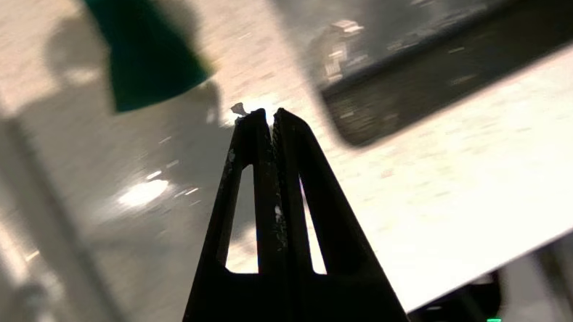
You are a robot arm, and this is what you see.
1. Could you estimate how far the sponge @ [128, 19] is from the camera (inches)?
9.5 inches
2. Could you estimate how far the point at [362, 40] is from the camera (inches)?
18.9 inches
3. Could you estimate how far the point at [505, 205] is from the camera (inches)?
11.4 inches
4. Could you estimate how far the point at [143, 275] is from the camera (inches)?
10.3 inches
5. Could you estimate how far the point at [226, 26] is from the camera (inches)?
9.9 inches
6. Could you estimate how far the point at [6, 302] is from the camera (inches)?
7.4 inches
